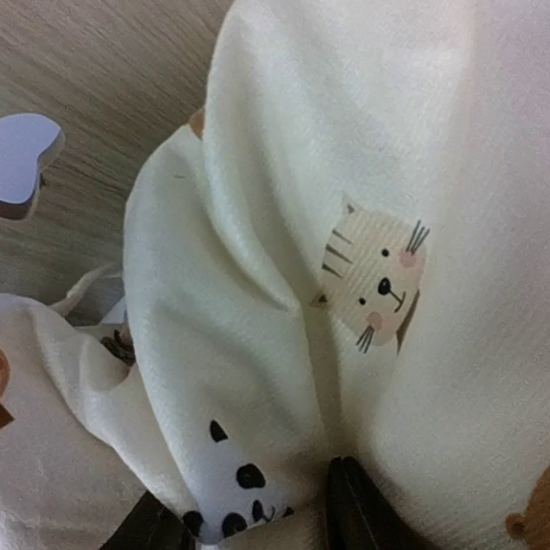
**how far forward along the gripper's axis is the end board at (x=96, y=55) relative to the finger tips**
roughly 8.7 cm

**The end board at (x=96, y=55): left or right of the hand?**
left

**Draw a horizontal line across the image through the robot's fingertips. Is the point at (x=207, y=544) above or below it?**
below

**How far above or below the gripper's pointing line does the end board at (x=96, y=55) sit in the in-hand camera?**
10.2 cm up

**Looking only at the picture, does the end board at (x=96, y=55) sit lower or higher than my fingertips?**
higher

